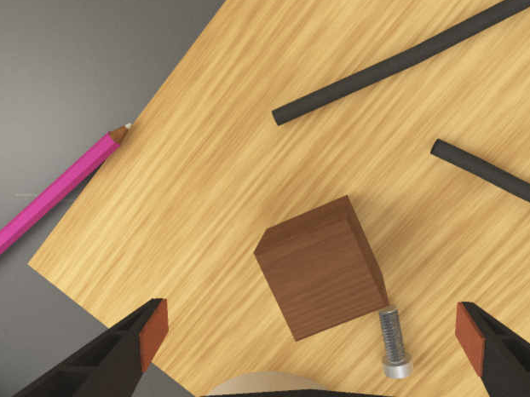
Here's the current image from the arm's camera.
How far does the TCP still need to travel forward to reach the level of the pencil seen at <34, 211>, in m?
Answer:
It's 0.081 m.
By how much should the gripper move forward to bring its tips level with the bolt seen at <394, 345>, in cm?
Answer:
Looks like 6.9 cm.
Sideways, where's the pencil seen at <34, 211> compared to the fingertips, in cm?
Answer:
I'd say 11.2 cm to the left.
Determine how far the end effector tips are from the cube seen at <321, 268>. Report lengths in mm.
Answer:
Roughly 46 mm.
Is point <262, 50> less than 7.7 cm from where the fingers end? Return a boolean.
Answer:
False
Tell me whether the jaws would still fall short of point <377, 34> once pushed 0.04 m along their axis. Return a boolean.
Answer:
True
